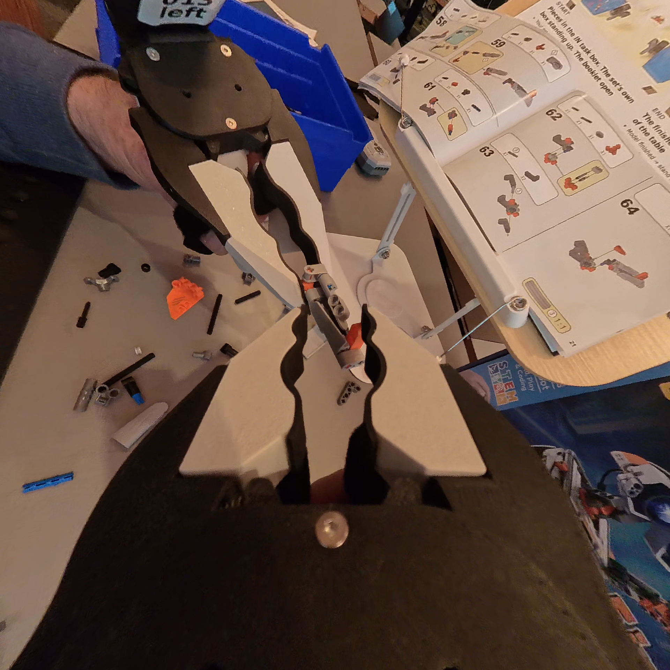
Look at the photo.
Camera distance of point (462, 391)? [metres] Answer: 0.083 m
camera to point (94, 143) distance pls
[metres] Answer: 0.198 m
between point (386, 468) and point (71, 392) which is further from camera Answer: Point (71, 392)
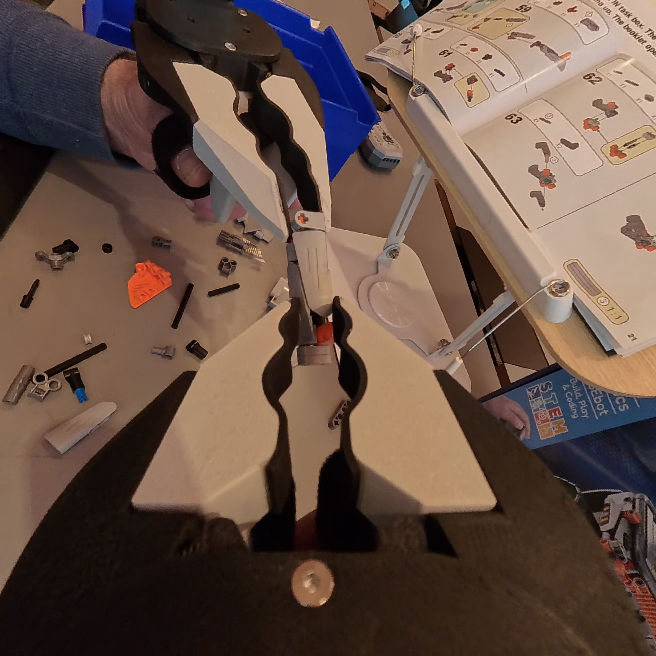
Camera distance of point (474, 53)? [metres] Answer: 0.282 m
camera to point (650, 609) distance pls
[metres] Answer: 0.217 m
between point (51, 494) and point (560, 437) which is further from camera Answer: Point (560, 437)
